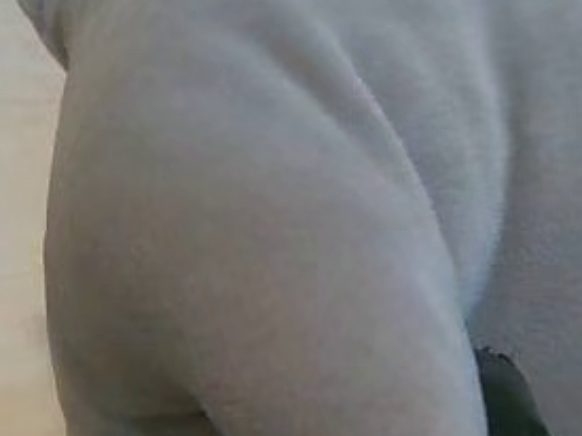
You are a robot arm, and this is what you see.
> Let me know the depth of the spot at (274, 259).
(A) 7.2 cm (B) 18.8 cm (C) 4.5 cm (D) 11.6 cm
A
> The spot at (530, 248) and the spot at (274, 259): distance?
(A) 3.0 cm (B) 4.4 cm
B
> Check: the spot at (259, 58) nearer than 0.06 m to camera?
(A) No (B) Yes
A
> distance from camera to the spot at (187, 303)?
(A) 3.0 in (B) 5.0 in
A
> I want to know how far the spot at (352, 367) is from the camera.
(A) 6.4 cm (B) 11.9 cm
A
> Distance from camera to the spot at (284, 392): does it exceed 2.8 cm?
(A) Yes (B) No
A
